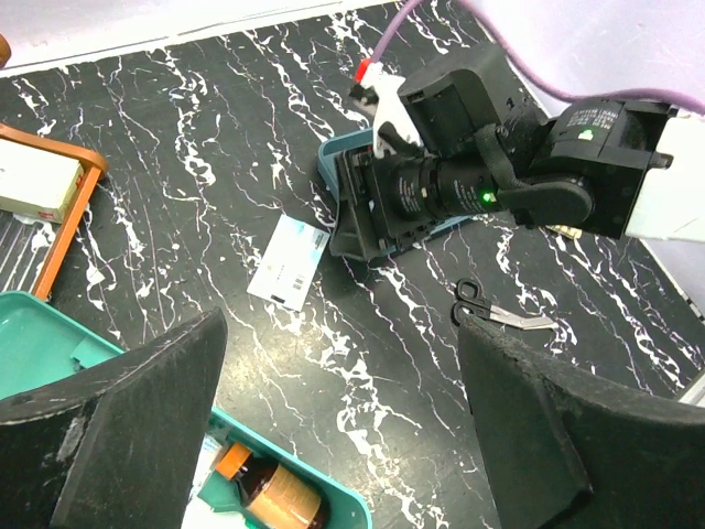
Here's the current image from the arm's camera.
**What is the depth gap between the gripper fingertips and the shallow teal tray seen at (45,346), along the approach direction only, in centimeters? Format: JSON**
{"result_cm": 8}

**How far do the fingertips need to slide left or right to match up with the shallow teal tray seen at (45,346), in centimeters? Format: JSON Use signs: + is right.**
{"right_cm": -22}

